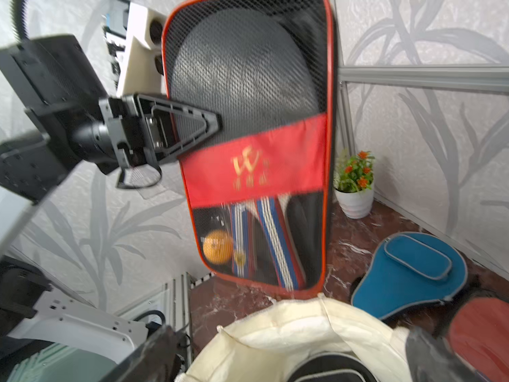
<question>Report the distance the cream canvas bag at pixel (287, 325) lies ahead of the fingertips along the gripper's heading. Use a full sentence.</question>
<answer>The along-axis distance from the fingertips to the cream canvas bag at pixel (287, 325) works out to 14.5 centimeters.</answer>
<question>To get my fingers lined up with the black paddle cover at pixel (333, 381), which way and how far do I move sideways? Use a full sentence.</question>
<answer>For the fingers to line up with the black paddle cover at pixel (333, 381), the hand should shift 8.3 centimeters right.</answer>
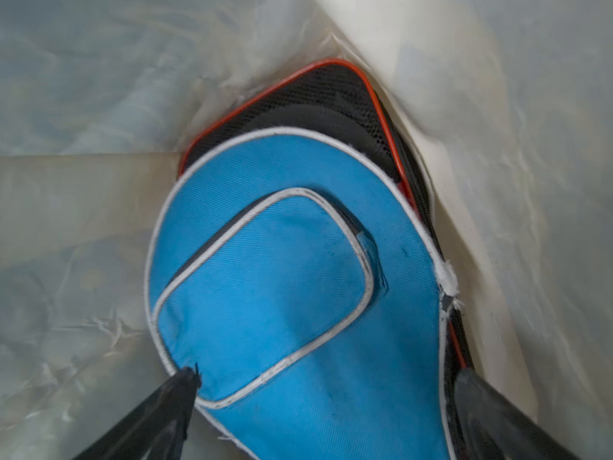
<question>Report the distance the black-and-red case at pixel (322, 99) lies ahead of the fingertips along the gripper's heading. Use a full sentence.</question>
<answer>The along-axis distance from the fingertips to the black-and-red case at pixel (322, 99) works out to 10.5 centimeters.</answer>
<question>To get my fingers lined up with the blue paddle cover at pixel (302, 278), which way and how far do I move sideways? Use a full sentence.</question>
<answer>For the fingers to line up with the blue paddle cover at pixel (302, 278), the hand should shift 1.3 centimeters left.</answer>
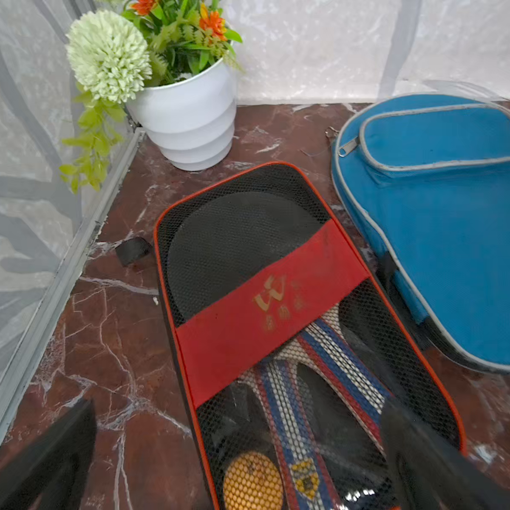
<question>Report the distance the black-and-red case at pixel (273, 300) lies ahead of the fingertips along the gripper's heading. Use a full sentence.</question>
<answer>The along-axis distance from the fingertips to the black-and-red case at pixel (273, 300) works out to 13.0 centimeters.</answer>
<question>To get my fingers lined up with the black-and-red case at pixel (273, 300), which way and how far do I move sideways? Use a full sentence.</question>
<answer>For the fingers to line up with the black-and-red case at pixel (273, 300), the hand should shift 2.9 centimeters right.</answer>
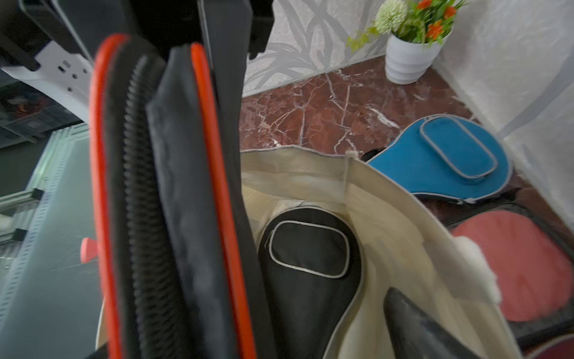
<question>Report the distance the black paddle cover at pixel (310, 249) lies ahead of the fingertips along the gripper's heading. Use a full sentence.</question>
<answer>The along-axis distance from the fingertips to the black paddle cover at pixel (310, 249) works out to 22.2 centimeters.</answer>
<question>To get my fingers lined up with the black paddle cover at pixel (310, 249), which way and how far do I move sideways? Use a full sentence.</question>
<answer>For the fingers to line up with the black paddle cover at pixel (310, 249), the hand should shift 5.4 centimeters right.</answer>
